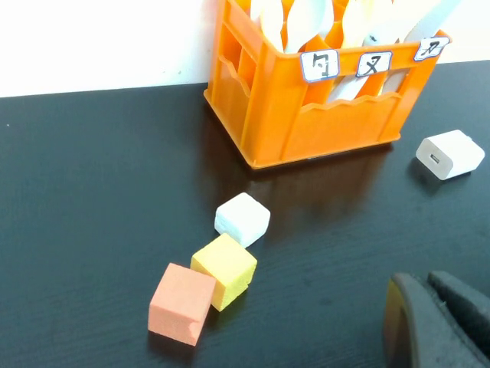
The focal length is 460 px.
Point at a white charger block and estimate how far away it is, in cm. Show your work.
Pixel: (449, 153)
Endpoints: (431, 136), (468, 171)
Apparent size = √((468 - 431)² + (171 - 136)²) = 51 px
True size ≈ 5.7 cm
Depth = focal length · true size / apparent size = 460 · 5.7 / 51 = 51.4 cm
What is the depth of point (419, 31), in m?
0.48
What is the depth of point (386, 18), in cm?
46.7
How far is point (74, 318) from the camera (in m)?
0.34
